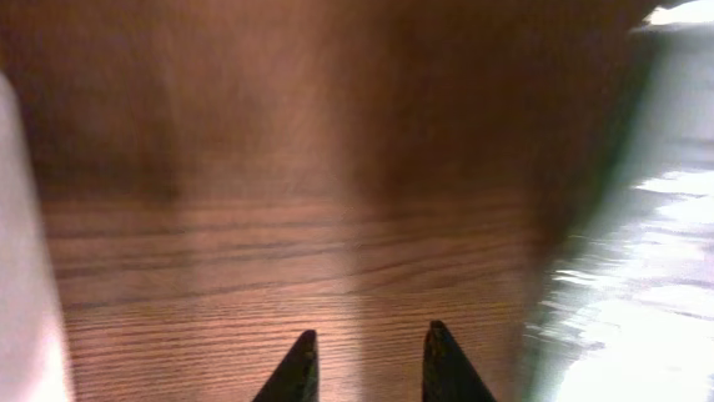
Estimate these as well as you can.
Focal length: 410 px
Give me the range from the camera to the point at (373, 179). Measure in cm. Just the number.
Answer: 13.7
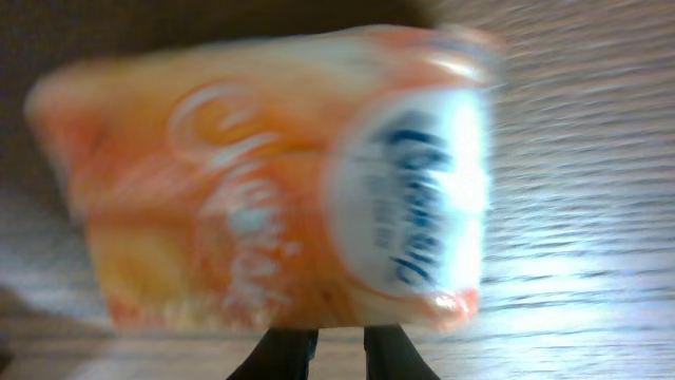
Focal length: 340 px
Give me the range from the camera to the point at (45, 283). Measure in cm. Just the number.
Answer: 10.5
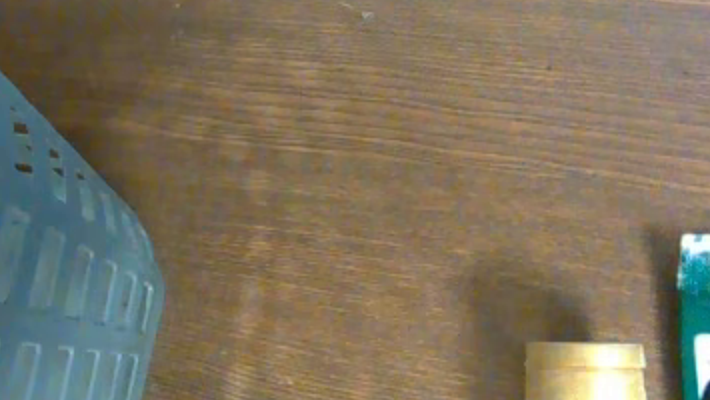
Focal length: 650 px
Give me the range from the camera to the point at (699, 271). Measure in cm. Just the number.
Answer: 29.9
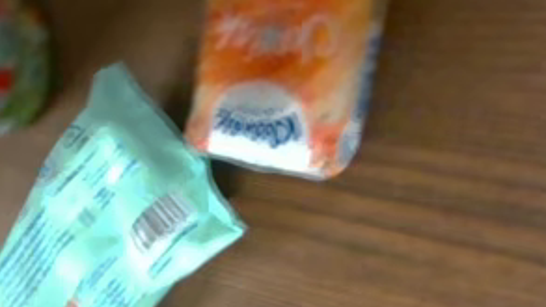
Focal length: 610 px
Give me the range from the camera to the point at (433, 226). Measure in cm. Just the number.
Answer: 19.9
